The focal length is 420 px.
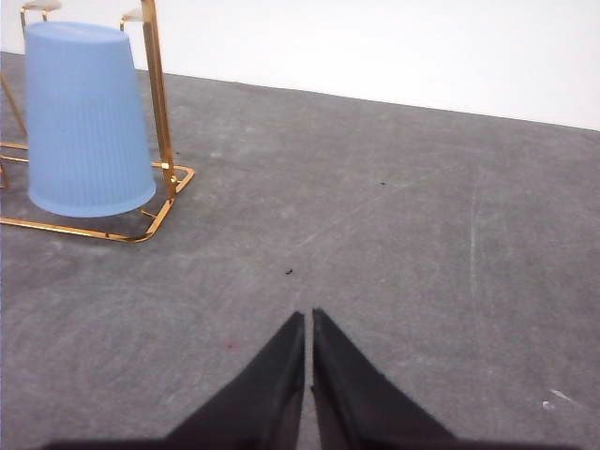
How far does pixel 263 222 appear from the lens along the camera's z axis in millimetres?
367

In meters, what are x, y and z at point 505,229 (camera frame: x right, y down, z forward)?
(0.183, 0.005, 0.394)

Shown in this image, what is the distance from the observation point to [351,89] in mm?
675

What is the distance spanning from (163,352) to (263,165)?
10.01 inches

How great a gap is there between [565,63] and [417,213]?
1.320ft

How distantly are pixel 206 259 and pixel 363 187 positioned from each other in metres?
0.188

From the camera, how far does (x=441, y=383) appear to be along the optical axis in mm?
246

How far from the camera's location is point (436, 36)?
617 mm

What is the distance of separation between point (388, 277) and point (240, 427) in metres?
0.263

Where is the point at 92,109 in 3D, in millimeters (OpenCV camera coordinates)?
(-130, -69, 256)

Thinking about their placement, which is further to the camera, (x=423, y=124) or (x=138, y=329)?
(x=423, y=124)

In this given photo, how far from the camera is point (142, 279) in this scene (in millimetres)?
295

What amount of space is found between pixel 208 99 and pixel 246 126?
104 mm

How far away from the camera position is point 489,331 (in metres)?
0.284

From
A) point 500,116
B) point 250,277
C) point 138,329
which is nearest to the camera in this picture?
point 138,329

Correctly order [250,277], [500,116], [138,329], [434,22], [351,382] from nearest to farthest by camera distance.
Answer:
[351,382] → [138,329] → [250,277] → [434,22] → [500,116]

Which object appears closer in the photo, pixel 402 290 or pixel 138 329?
pixel 138 329

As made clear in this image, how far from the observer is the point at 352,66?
0.656 metres

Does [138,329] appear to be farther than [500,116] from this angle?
No

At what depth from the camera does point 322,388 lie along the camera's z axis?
9.7cm

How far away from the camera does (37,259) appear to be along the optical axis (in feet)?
0.987

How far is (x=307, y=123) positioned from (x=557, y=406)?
0.432 meters

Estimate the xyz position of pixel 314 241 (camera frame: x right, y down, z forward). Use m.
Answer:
(0.005, 0.015, 0.350)
